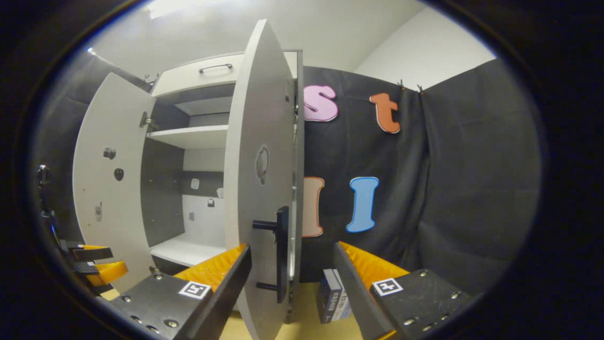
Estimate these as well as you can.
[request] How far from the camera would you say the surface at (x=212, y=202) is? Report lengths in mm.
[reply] 642 millimetres.
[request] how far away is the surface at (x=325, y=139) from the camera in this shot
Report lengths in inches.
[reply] It's roughly 28.9 inches from the lens.
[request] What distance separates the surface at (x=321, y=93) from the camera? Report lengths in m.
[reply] Approximately 0.748 metres.
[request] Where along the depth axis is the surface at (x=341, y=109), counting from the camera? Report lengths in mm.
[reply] 748 millimetres from the camera.
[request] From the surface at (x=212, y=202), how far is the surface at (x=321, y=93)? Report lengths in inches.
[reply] Straight line: 30.1 inches.
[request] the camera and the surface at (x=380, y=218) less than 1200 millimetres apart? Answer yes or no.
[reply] yes
